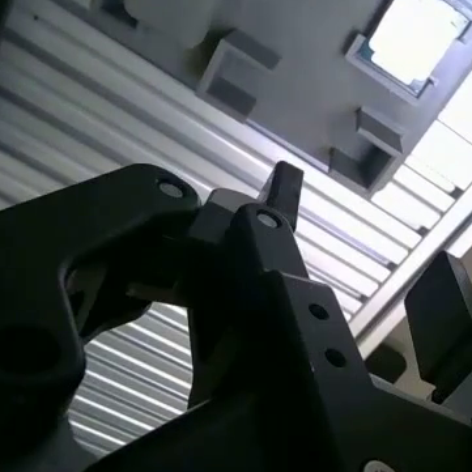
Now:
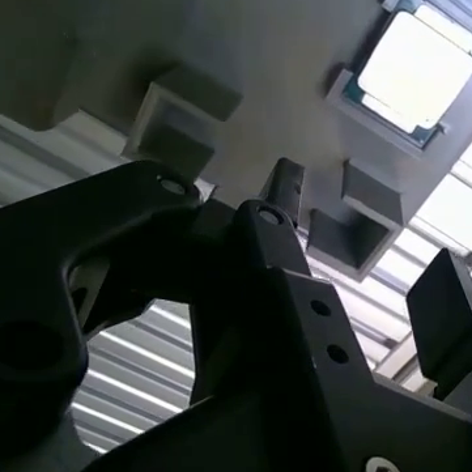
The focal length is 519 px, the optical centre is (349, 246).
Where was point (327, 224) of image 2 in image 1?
[343, 158]
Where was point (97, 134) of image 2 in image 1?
[167, 86]
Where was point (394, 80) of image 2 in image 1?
[396, 42]
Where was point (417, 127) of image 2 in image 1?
[414, 80]
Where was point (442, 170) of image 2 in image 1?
[432, 116]
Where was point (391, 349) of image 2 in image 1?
[392, 271]
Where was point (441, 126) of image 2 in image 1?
[431, 79]
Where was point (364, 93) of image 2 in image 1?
[373, 53]
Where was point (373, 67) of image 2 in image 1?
[380, 32]
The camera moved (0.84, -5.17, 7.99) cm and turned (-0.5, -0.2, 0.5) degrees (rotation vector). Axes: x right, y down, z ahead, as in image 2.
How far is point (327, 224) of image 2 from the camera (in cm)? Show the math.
Match in image 1: (343, 158)
Lens distortion: small
Without the rotation = (343, 158) rotated by (0.5, 0.2, -0.5) degrees = (344, 153)
Parallax in y = 153 - 224 = -71 px
Pixels from centre = 153 - 246 = -93 px
Depth = (focal length × move down - pixels from centre × move ahead) / parallax = (519 × (-5.17) - (-93) × 7.99) / (-71) = (-2683.23 - (-743.07)) / (-71) = -1940.16 / (-71) = 27.3 cm
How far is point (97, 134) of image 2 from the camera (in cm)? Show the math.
Match in image 1: (167, 86)
Lens distortion: small
Without the rotation = (167, 86) rotated by (0.5, 0.2, -0.5) degrees = (167, 83)
Parallax in x = 167 - 97 = 70 px
Pixels from centre = 167 - 349 = -182 px
Depth = (focal length × move right - pixels from centre × move ahead) / parallax = (519 × 0.84 - (-182) × 7.99) / 70 = (435.96 - (-1454.18)) / 70 = 1890.14 / 70 = 27.0 cm
